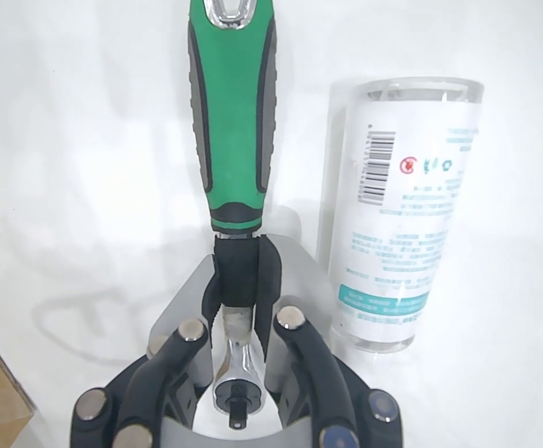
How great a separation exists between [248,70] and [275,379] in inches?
3.88

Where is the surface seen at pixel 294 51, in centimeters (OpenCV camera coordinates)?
(0.8, -6.5, 11.0)

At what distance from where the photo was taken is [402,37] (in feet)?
0.358

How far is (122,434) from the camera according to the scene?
0.174 ft

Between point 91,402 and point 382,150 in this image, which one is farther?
point 382,150

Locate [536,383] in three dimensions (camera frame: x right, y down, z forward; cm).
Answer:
(16.4, 9.8, 16.5)

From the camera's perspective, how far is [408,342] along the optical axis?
0.367 ft

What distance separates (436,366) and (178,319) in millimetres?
155

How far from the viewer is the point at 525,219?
0.428 feet

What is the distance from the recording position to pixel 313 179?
12.5cm

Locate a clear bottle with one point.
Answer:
(401,210)

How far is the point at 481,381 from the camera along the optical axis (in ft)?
0.541

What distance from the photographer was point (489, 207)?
0.129 metres

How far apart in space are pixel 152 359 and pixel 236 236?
0.164ft

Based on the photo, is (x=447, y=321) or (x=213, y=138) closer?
(x=213, y=138)

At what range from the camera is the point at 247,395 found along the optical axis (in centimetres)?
11.5

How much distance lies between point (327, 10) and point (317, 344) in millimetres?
116

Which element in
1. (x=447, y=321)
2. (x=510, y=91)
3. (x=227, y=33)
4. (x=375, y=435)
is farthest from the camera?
(x=447, y=321)

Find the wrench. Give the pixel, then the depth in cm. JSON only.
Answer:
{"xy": [232, 112], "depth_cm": 9.7}
